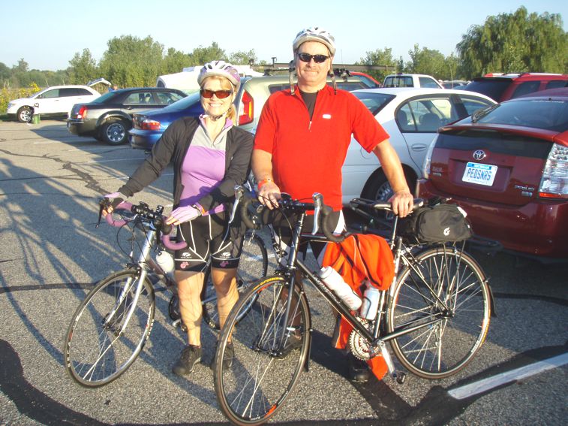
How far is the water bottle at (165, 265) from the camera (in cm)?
315.6
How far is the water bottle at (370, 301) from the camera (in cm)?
296.5
